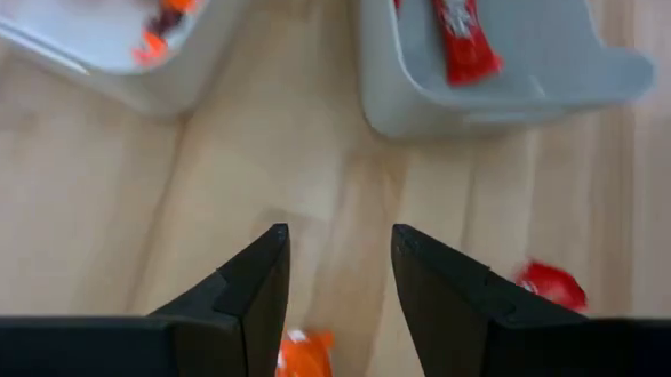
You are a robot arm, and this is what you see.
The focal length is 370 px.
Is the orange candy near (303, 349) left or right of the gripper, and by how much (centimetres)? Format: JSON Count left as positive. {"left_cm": 1.3}
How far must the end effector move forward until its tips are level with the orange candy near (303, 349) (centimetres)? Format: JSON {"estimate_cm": 5.9}
